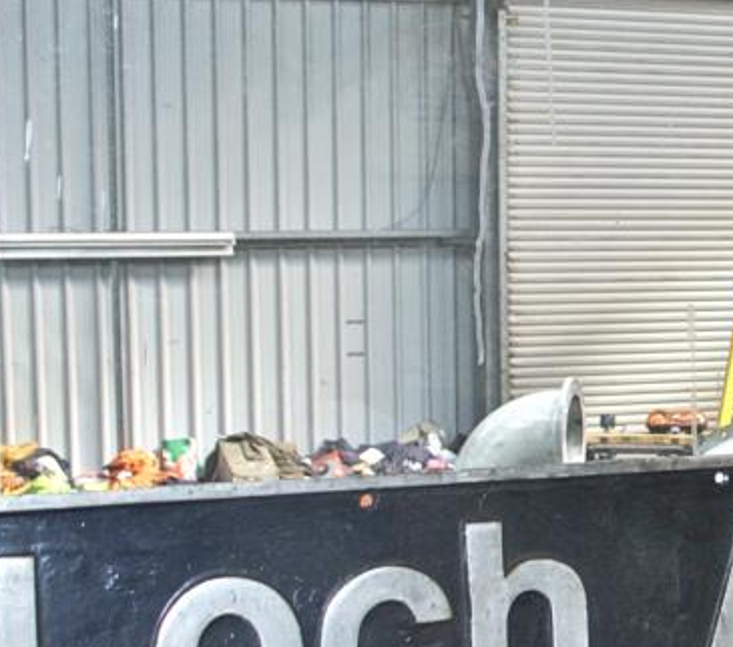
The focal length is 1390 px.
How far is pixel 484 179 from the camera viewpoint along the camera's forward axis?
76.2 inches

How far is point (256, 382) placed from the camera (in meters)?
1.86

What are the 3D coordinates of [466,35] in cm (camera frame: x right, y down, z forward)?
(13, -39, 184)

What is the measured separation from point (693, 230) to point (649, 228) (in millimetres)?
89

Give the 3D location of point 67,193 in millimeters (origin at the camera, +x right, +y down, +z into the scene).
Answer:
(-328, -144, 1583)

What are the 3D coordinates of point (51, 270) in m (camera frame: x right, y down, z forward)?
(-0.35, -0.06, 1.59)

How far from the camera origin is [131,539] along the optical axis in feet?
3.75

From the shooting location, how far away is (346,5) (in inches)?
75.0

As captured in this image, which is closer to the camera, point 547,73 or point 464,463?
point 464,463

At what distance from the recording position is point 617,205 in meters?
1.91

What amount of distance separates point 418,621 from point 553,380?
50cm

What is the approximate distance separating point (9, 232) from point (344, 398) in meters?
0.50

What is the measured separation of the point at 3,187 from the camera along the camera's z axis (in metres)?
1.40

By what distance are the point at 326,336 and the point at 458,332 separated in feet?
0.91

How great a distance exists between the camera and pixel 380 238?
2.02 metres

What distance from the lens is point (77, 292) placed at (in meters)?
1.69

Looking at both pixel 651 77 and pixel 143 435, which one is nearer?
pixel 143 435

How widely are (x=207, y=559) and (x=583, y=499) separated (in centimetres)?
33

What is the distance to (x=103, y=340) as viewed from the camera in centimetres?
180

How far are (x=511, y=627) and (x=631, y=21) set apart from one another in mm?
1075
